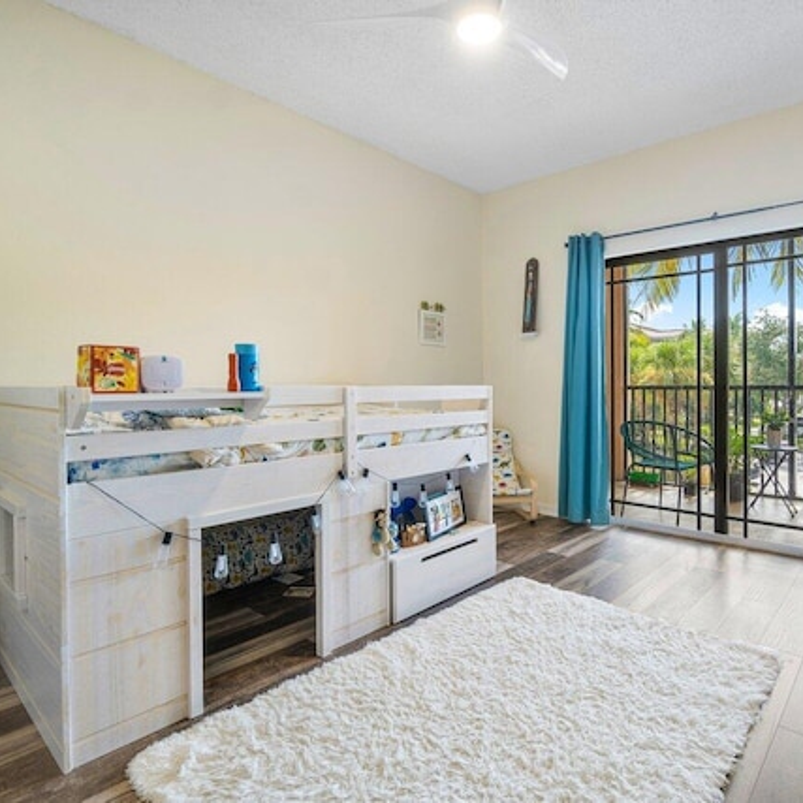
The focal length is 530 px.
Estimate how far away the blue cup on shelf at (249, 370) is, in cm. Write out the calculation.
Edge pixels: (246, 342), (249, 392)
True span ~ 15.8 cm
Span in the image = sqrt((249 - 246)**2 + (392 - 342)**2) = 50 px
Distance from the camera = focal length * true span / span in the image = 530 * 15.8 / 50 = 167.5 cm
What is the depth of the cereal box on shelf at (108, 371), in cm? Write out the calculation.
Edge pixels: (76, 368), (140, 368)
True span ~ 18.0 cm
Span in the image = 140 - 76 = 64 px
Distance from the camera = focal length * true span / span in the image = 530 * 18.0 / 64 = 149.1 cm
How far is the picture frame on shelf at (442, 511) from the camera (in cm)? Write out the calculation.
Edge pixels: (439, 493), (448, 532)
True span ~ 19.5 cm
Span in the image = sqrt((448 - 439)**2 + (532 - 493)**2) = 40 px
Distance from the camera = focal length * true span / span in the image = 530 * 19.5 / 40 = 258.4 cm
